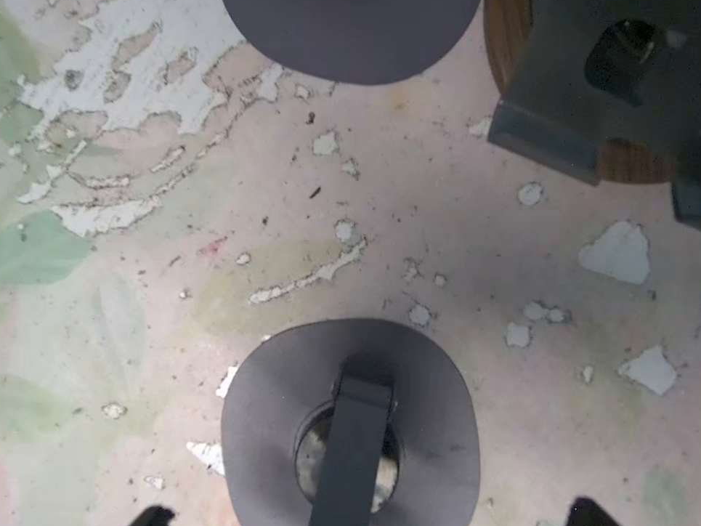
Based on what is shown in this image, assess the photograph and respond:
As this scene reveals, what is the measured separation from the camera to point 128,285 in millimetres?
161

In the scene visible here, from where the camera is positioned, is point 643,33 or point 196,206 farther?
point 196,206

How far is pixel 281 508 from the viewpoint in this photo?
0.538 feet

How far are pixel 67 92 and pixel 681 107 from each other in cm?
16.9

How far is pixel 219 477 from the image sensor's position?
166 millimetres

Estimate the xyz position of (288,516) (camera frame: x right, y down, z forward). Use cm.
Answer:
(-2.0, 7.8, 16.4)

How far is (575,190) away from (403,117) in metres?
0.056

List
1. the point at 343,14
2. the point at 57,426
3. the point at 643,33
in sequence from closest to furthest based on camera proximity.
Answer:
1. the point at 643,33
2. the point at 343,14
3. the point at 57,426

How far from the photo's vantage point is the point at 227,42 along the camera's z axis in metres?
0.150

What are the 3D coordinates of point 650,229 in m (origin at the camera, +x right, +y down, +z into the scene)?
(0.090, -0.009, 0.145)

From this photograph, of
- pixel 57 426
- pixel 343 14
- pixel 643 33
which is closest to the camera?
pixel 643 33

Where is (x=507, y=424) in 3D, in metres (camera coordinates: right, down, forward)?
(0.049, 0.047, 0.155)

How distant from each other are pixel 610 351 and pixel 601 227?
0.036 m

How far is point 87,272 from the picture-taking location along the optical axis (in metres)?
0.162

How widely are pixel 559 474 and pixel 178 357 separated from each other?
12.6 cm

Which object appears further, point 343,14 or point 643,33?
point 343,14

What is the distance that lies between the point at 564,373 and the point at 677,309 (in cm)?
3.8

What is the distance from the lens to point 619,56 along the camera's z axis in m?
0.101

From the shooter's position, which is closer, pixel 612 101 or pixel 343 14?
pixel 612 101

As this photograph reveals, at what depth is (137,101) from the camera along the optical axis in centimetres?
15.4

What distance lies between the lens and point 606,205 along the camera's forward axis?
0.477 ft

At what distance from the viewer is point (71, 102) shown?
156mm

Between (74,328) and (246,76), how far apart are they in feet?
0.312
